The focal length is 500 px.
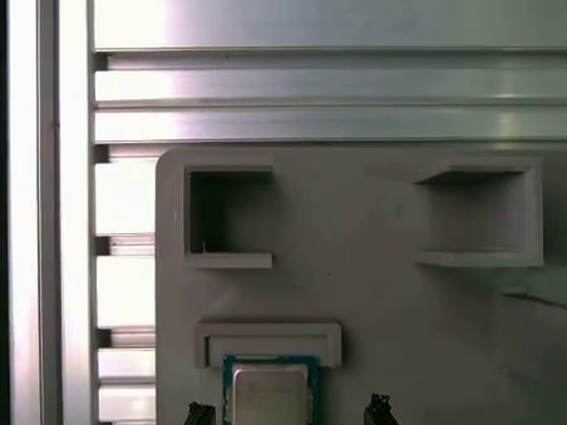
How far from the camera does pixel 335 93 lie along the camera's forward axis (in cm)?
21.8

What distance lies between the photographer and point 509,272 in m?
0.21

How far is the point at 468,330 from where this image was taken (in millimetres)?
211

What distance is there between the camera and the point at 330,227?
0.686ft

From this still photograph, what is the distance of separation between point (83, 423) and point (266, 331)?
0.09 m

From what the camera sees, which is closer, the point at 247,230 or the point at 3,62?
the point at 247,230

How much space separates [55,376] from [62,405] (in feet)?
0.04

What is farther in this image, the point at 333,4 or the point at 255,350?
the point at 333,4

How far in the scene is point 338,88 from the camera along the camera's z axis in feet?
0.72

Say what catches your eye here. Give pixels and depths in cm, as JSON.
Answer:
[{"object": "cpu", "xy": [269, 401], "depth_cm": 19.0}, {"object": "grey fixture block", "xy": [425, 335], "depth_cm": 20.9}]

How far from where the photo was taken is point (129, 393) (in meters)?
0.21

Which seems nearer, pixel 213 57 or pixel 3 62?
pixel 213 57

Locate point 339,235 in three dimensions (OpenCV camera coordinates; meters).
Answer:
(0.023, 0.010, 0.209)

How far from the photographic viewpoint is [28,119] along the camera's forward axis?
8.25 inches

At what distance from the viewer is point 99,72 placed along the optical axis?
0.704 feet

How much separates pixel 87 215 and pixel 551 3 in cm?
22.4

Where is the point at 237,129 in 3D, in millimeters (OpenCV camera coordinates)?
(-20, -36, 215)

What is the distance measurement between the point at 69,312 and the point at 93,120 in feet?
0.28
